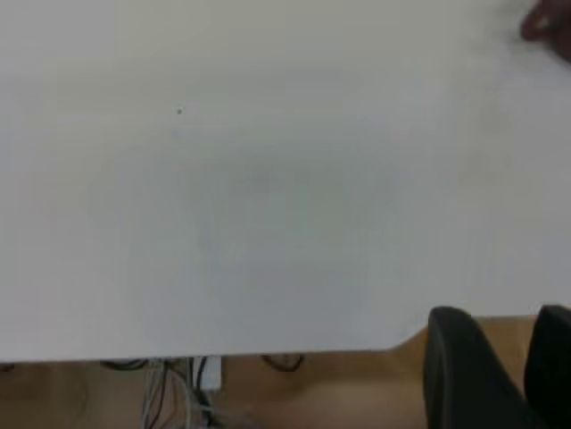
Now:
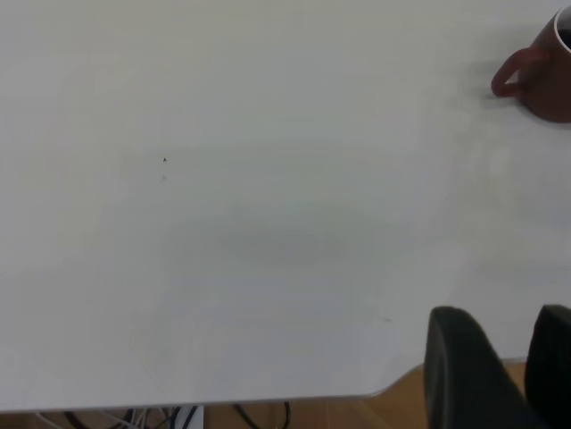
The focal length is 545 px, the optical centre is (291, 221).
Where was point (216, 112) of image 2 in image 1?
[228, 56]
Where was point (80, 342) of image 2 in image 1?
[100, 294]
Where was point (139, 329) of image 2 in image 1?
[157, 282]
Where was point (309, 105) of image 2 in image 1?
[325, 48]
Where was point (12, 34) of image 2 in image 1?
out of view
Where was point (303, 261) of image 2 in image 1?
[319, 216]
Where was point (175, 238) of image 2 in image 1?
[189, 191]
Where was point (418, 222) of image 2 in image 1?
[437, 176]
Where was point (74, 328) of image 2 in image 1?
[93, 280]
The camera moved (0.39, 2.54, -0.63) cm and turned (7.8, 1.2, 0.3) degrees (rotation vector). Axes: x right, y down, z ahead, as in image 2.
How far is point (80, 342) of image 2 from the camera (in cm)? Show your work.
Same point in image 1: (100, 294)
Lens distortion: small
Corrected for the turn = (100, 294) rotated by (-7.8, -1.2, -0.3) degrees = (82, 373)
Parallax in y = 373 - 342 = 31 px
Pixels from centre = 373 - 221 = 152 px
Depth = (focal length * move down - pixels from centre * move ahead) / parallax = (545 * 2.54 - 152 * (-0.63)) / 31 = (1384.3 - (-95.76)) / 31 = 1480.06 / 31 = 47.7 cm
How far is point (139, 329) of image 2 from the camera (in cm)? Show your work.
Same point in image 1: (157, 282)
Lens distortion: small
Corrected for the turn = (157, 282) rotated by (-7.8, -1.2, -0.3) degrees = (142, 360)
Parallax in y = 360 - 329 = 31 px
Pixels from centre = 360 - 221 = 139 px
Depth = (focal length * move down - pixels from centre * move ahead) / parallax = (545 * 2.54 - 139 * (-0.63)) / 31 = (1384.3 - (-87.57)) / 31 = 1471.87 / 31 = 47.5 cm
